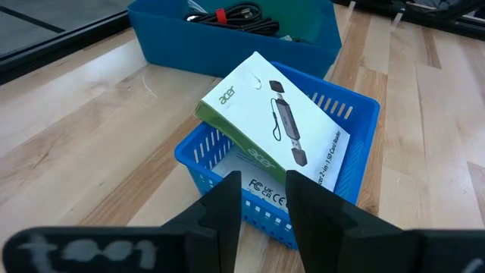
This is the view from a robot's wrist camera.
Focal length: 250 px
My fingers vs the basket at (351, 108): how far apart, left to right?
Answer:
right: 4 inches
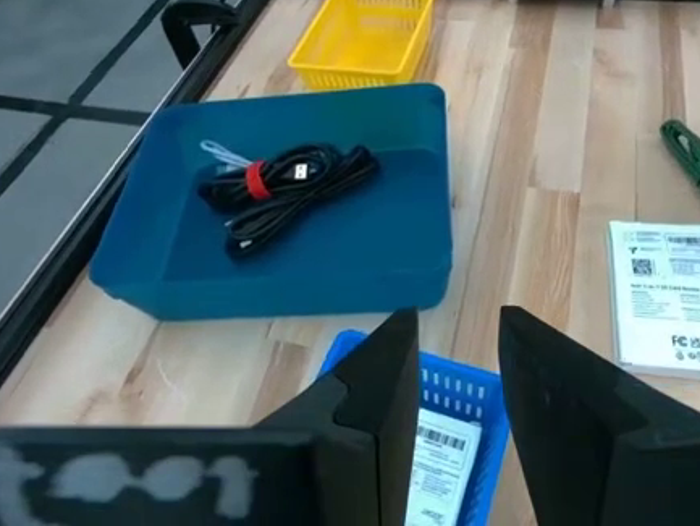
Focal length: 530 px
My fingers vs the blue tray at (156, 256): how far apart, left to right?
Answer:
left: 9 inches
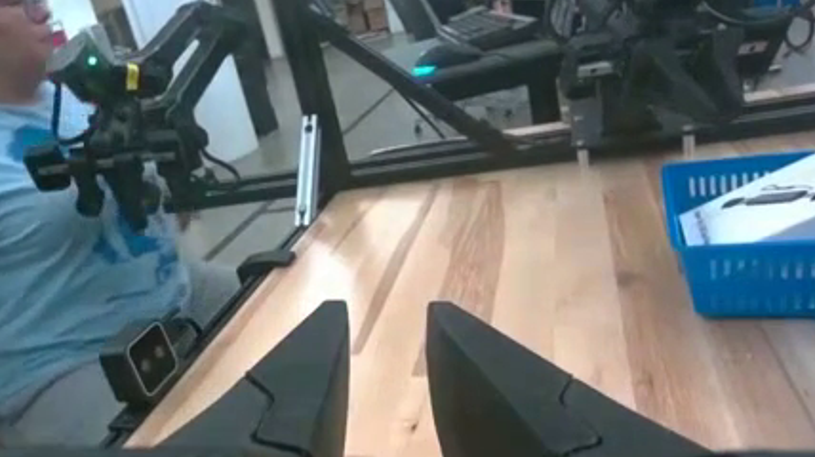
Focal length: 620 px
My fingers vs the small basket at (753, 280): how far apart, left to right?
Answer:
right: 9 inches
